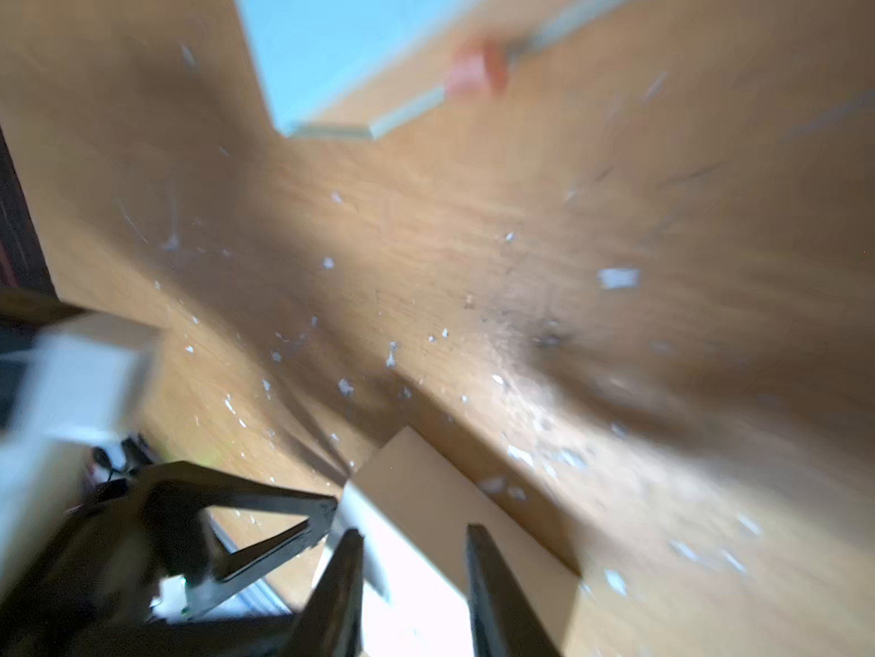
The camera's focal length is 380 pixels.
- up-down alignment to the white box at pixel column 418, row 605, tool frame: 4cm down
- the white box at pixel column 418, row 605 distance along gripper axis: 1cm
